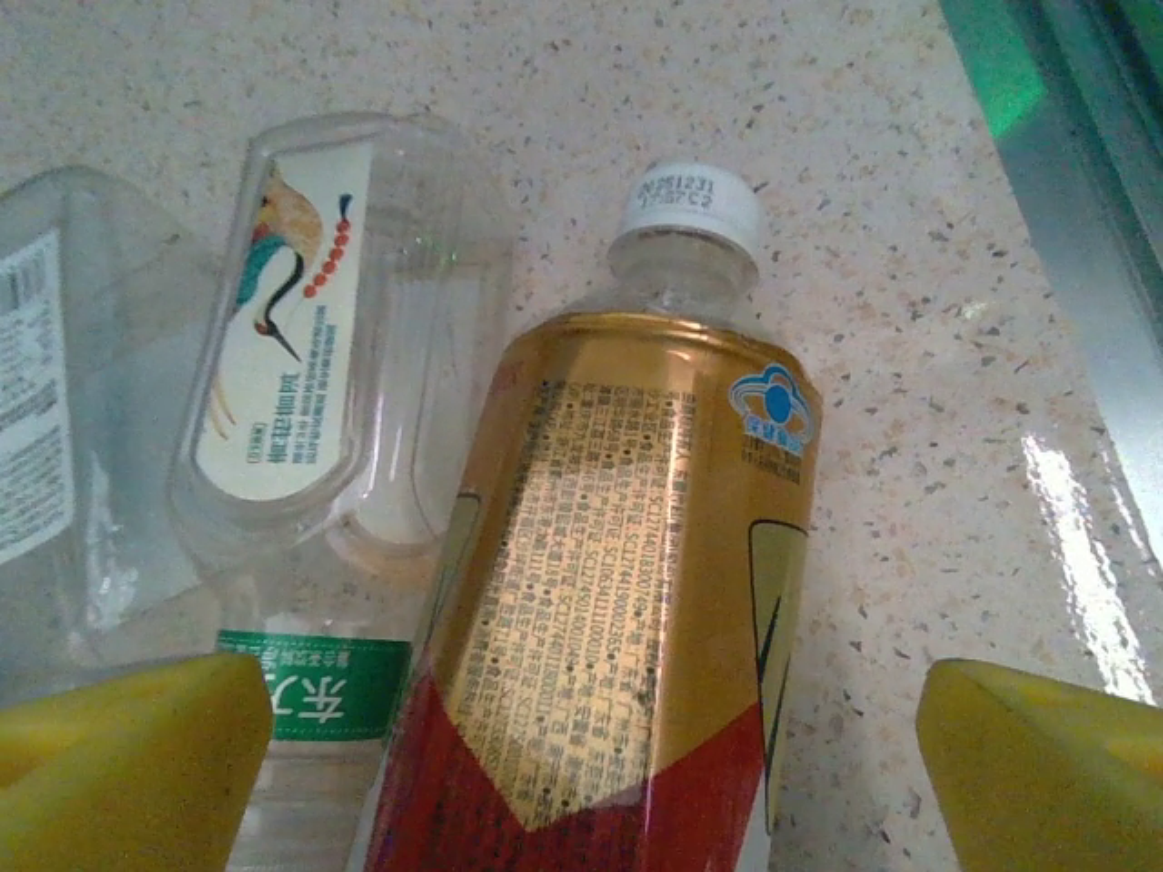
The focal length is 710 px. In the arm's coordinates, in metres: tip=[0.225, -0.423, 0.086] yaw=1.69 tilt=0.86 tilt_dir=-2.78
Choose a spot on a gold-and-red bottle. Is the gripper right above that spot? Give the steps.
Gold-and-red bottle: at (618, 547)
Spot straight below the gripper: (600, 694)
Error right in the picture ≈ 0.002 m
Error up in the picture ≈ 0.021 m
Picture right, in the arm's axes = (cos(yaw), sin(yaw)) = (cos(1.69), sin(1.69)) = (-0.119, 0.993)
Picture up, in the arm's axes = (-sin(yaw), cos(yaw)) = (-0.993, -0.119)
Move = error right × picture right + error up × picture up = 0.002 × (-0.119, 0.993) + 0.021 × (-0.993, -0.119) = (-0.021, -0.001) m
New position = tip + move = (0.225, -0.423) + (-0.021, -0.001) = (0.204, -0.424) m
Distance to move = √((-0.021)² + (-0.001)²) = 0.021 m
Lined up (within 0.02 m)? 0.021 ≥ 0.02, so no
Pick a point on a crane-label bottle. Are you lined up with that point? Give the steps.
Crane-label bottle: at (347, 347)
Spot straight below the gripper: (600, 694)
Error right in the picture ≈ -0.052 m
Error up in the picture ≈ 0.063 m
Picture right, in the arm's axes = (cos(yaw), sin(yaw)) = (cos(1.69), sin(1.69)) = (-0.119, 0.993)
Picture up, in the arm's axes = (-sin(yaw), cos(yaw)) = (-0.993, -0.119)
Move = error right × picture right + error up × picture up = -0.052 × (-0.119, 0.993) + 0.063 × (-0.993, -0.119) = (-0.056, -0.059) m
New position = tip + move = (0.225, -0.423) + (-0.056, -0.059) = (0.169, -0.482) m
Distance to move = √((-0.056)² + (-0.059)²) = 0.081 m
Lined up (within 0.02 m)? 0.081 ≥ 0.02, so no
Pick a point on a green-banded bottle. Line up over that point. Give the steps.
Green-banded bottle: at (311, 698)
Spot straight below the gripper: (600, 694)
Error right in the picture ≈ -0.061 m
Error up in the picture ≈ -0.001 m
Picture right, in the arm's axes = (cos(yaw), sin(yaw)) = (cos(1.69), sin(1.69)) = (-0.119, 0.993)
Picture up, in the arm's axes = (-sin(yaw), cos(yaw)) = (-0.993, -0.119)
Move = error right × picture right + error up × picture up = -0.061 × (-0.119, 0.993) + (-0.001) × (-0.993, -0.119) = (0.008, -0.060) m
New position = tip + move = (0.225, -0.423) + (0.008, -0.060) = (0.233, -0.483) m
Distance to move = √(0.008² + (-0.060)²) = 0.061 m
Lined up before the move (within 0.02 m)? 0.061 ≥ 0.02, so no
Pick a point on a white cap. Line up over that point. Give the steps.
White cap: at (689, 202)
Spot straight below the gripper: (600, 694)
Error right in the picture ≈ 0.014 m
Error up in the picture ≈ 0.092 m
Picture right, in the arm's axes = (cos(yaw), sin(yaw)) = (cos(1.69), sin(1.69)) = (-0.119, 0.993)
Picture up, in the arm's axes = (-sin(yaw), cos(yaw)) = (-0.993, -0.119)
Move = error right × picture right + error up × picture up = 0.014 × (-0.119, 0.993) + 0.092 × (-0.993, -0.119) = (-0.093, 0.003) m
New position = tip + move = (0.225, -0.423) + (-0.093, 0.003) = (0.132, -0.420) m
Distance to move = √((-0.093)² + 0.003²) = 0.093 m
Lined up before the move (within 0.02 m)? 0.093 ≥ 0.02, so no
